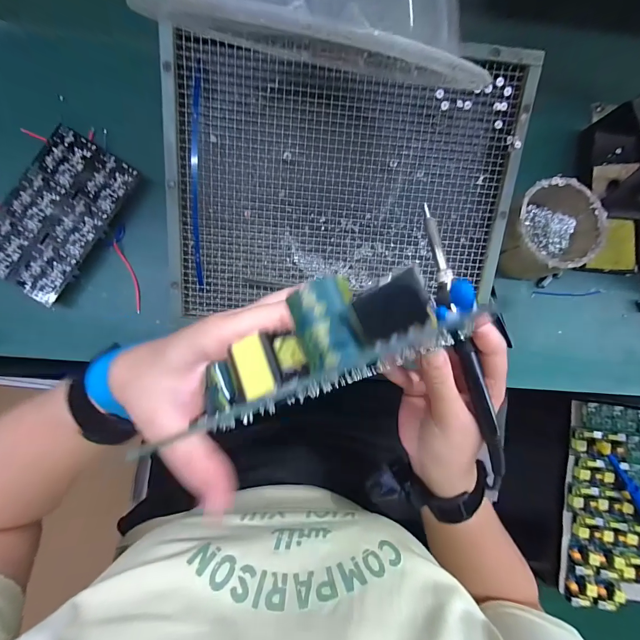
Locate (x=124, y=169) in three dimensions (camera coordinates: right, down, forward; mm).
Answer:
(-190, -146, 312)

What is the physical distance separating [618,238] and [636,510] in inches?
34.80

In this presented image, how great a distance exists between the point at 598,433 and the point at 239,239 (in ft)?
3.409

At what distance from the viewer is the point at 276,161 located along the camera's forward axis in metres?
0.275

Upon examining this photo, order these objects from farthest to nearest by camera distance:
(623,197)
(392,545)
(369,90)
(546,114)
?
(546,114)
(623,197)
(369,90)
(392,545)

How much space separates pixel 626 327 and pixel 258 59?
1.544 feet

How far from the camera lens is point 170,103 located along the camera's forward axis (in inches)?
9.91

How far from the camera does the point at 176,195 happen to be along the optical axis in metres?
0.273

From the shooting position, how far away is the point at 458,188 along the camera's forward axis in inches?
11.31

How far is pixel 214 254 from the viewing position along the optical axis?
0.292 m

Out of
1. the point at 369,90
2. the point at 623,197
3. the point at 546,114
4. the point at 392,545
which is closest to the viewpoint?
the point at 392,545

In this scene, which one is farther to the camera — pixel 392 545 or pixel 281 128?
pixel 281 128

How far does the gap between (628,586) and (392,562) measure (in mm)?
1053

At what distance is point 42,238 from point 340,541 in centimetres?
37.4

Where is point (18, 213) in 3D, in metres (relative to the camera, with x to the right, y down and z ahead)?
(-0.284, -0.101, 0.303)

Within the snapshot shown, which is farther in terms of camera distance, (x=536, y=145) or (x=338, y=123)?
(x=536, y=145)

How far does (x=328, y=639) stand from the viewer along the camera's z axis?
0.177 m

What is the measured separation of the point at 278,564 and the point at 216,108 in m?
0.342

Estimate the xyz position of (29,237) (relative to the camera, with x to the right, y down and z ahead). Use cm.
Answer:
(-27.5, -7.8, 30.5)

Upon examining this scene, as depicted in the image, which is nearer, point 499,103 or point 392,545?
point 392,545

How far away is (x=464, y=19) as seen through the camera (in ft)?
2.335

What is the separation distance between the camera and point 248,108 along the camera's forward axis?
0.261m

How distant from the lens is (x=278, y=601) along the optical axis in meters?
0.199
